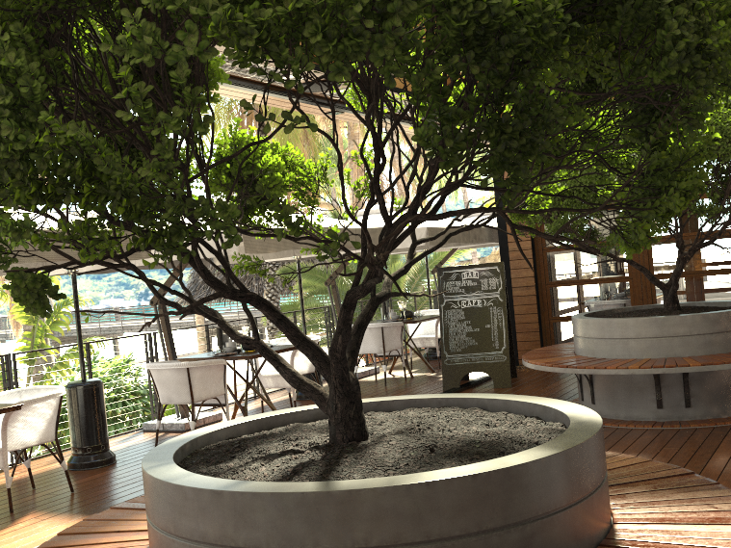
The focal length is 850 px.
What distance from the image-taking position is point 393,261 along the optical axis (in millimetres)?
17817

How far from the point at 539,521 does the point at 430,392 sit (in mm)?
7238

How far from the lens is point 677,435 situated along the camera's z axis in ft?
20.8

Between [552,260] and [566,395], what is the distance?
2.77 meters

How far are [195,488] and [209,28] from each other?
1382mm

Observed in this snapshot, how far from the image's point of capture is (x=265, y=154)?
4.08 meters

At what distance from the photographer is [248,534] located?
7.73ft

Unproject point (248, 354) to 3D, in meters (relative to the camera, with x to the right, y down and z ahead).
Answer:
(-1.09, 0.76, 7.98)

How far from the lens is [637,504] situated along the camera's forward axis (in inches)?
118

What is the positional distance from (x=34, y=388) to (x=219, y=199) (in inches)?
209

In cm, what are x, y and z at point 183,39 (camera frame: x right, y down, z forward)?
(-35, -45, 166)

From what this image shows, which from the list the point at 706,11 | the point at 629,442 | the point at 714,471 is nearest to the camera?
the point at 706,11

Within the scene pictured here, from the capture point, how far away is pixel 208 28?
1.64 metres

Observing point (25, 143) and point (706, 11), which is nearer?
point (25, 143)

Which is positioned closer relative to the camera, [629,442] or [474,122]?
[474,122]

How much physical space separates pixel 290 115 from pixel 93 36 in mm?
1128

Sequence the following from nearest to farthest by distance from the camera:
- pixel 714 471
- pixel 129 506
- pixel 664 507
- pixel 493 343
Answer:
pixel 664 507 < pixel 129 506 < pixel 714 471 < pixel 493 343

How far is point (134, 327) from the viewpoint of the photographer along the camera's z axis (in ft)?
148

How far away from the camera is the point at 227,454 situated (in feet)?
10.1

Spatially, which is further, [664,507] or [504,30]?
[664,507]

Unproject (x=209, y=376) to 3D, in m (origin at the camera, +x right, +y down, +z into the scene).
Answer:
(-1.40, 0.92, 7.65)

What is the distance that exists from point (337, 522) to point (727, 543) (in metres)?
1.17

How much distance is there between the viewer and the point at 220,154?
4112 mm
